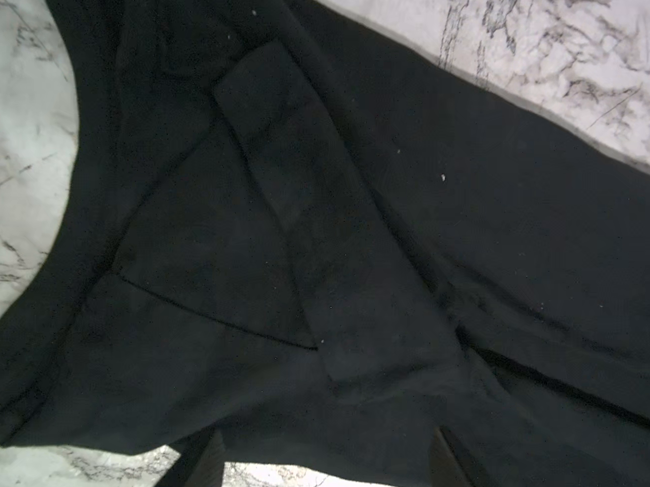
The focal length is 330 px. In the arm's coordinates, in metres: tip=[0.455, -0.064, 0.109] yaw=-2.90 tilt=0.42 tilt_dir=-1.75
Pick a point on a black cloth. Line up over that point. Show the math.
Black cloth: pixel (349, 259)
Where the gripper would land: (292, 337)
Offset right in the picture ≈ 0.027 m
Offset up in the picture ≈ 0.042 m
Picture right, in the arm's axes = (cos(yaw), sin(yaw)) = (cos(-2.90), sin(-2.90)) = (-0.971, -0.239)
Picture up, in the arm's axes = (-sin(yaw), cos(yaw)) = (0.239, -0.971)
Move = offset right × picture right + offset up × picture up = 0.027 × (-0.971, -0.239) + 0.042 × (0.239, -0.971) = (-0.016, -0.047) m
Target = tip + move = (0.455, -0.064) + (-0.016, -0.047) = (0.439, -0.111) m
Distance to move = √((-0.016)² + (-0.047)²) = 0.050 m
Lined up already (within 0.02 m)? 0.050 ≥ 0.02, so no
